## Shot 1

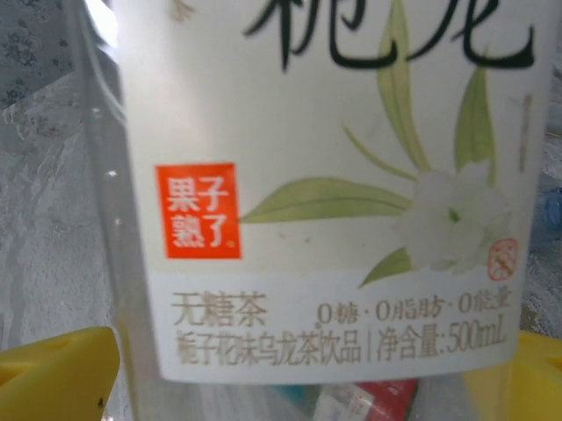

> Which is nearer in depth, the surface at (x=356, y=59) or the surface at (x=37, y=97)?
surface at (x=356, y=59)
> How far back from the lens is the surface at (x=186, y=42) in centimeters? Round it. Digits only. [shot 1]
5
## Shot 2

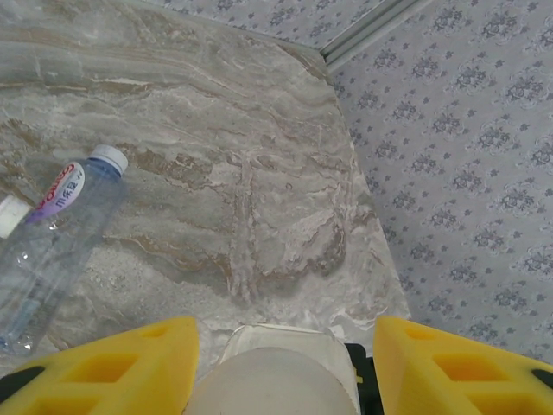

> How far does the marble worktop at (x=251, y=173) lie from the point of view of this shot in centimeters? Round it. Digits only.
48
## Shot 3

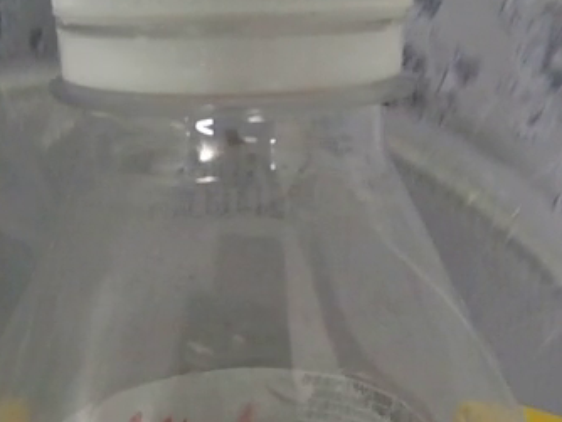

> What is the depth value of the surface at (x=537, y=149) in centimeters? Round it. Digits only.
27
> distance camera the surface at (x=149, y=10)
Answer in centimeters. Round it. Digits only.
7
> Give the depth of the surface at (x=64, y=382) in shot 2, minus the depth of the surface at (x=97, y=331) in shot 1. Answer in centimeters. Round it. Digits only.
-3
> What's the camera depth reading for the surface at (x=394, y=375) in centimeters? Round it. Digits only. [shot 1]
6
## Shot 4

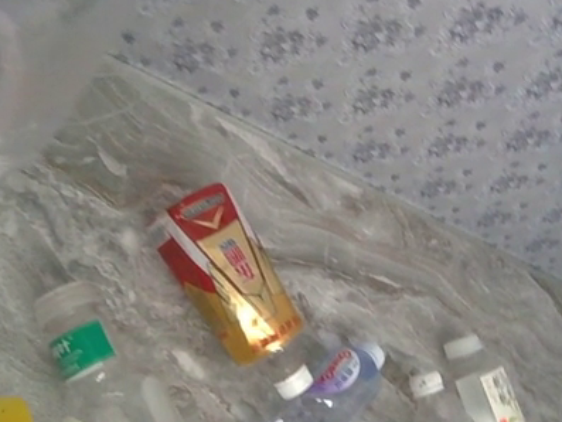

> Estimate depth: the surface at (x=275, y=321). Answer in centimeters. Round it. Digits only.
43
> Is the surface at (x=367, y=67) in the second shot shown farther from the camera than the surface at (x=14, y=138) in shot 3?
yes
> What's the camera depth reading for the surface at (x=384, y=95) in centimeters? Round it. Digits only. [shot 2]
71
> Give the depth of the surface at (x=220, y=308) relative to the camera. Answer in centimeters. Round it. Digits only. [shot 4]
43
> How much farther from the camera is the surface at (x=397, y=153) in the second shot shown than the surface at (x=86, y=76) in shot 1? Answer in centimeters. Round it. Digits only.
20
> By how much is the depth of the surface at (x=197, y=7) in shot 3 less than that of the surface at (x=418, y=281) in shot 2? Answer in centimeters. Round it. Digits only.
66
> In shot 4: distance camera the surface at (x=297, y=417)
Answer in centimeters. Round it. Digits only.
46
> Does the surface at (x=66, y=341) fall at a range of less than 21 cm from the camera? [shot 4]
no
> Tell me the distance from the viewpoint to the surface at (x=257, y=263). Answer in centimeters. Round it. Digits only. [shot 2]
45
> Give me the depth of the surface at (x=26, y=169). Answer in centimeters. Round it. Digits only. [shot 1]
41
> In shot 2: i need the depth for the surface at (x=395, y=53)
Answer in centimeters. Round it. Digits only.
68
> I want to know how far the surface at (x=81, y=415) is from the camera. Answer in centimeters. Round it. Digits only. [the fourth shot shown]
34
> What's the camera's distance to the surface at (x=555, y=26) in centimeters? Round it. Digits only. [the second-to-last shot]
23
